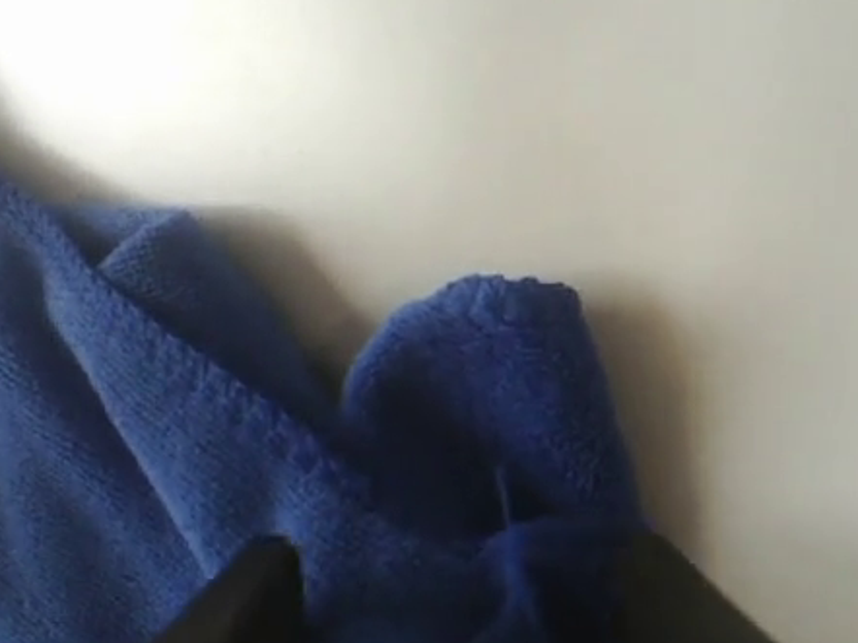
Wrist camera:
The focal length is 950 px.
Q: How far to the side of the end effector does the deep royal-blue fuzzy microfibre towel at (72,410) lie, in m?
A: 0.060m to the left
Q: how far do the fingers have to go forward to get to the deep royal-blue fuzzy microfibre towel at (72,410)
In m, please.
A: 0.038m
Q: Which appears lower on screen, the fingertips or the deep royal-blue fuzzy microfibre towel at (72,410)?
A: the fingertips
